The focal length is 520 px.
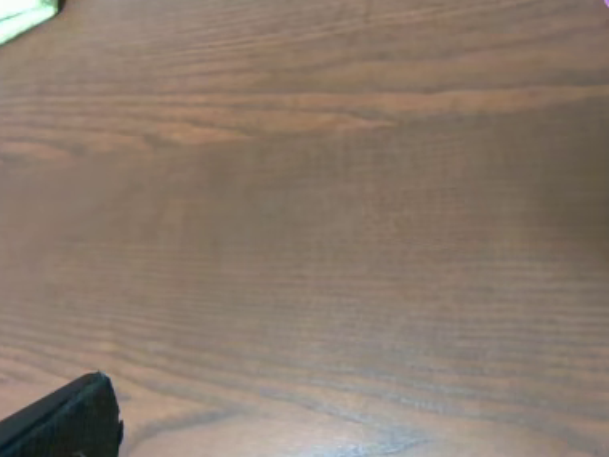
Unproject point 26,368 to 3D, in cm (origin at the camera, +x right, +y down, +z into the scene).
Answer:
(-19.9, 10.1, 39.8)

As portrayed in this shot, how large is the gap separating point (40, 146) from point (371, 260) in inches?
13.21

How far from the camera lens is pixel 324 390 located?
28.8 cm

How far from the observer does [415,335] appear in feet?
0.898

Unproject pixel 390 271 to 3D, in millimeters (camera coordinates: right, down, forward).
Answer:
(49, 24, 292)

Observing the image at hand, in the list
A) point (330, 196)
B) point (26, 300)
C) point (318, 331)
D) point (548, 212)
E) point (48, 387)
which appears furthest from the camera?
point (26, 300)

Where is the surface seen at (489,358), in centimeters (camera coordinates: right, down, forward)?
(9.3, 6.5, 25.3)

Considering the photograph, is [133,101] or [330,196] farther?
[133,101]

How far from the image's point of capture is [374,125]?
328mm

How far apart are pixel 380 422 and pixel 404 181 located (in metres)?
0.135

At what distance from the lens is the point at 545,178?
10.50 inches

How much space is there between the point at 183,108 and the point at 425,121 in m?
0.196

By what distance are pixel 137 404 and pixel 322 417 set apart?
5.12 inches

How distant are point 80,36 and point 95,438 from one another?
0.499 m

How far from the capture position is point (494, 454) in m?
0.239

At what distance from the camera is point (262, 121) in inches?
14.62

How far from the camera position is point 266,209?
34.5cm

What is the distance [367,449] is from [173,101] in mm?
295

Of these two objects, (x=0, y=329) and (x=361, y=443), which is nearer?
(x=361, y=443)

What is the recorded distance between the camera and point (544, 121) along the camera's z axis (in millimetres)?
277

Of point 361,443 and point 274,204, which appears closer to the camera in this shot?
point 361,443

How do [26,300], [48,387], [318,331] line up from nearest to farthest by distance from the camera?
[318,331], [48,387], [26,300]

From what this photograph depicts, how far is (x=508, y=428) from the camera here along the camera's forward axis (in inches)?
9.41
